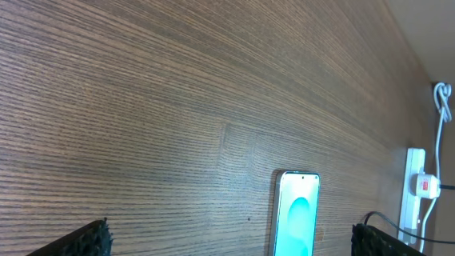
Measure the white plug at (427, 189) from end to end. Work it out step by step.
Actual span ~ 4.9 cm
Endpoints: (426, 198), (429, 174)
Span in pixels = sqrt((429 - 426)**2 + (198 - 174)**2) = 24 px
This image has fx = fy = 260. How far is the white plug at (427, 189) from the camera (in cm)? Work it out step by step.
Depth = focal length * actual span / span in pixels = 260 * 4.9 / 24 = 53.1 cm
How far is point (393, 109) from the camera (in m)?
0.489
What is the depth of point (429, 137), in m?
0.715
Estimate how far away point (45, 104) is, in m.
0.127
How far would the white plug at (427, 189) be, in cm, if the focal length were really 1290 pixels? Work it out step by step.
Depth = focal length * actual span / span in pixels = 1290 * 4.9 / 24 = 263.4 cm
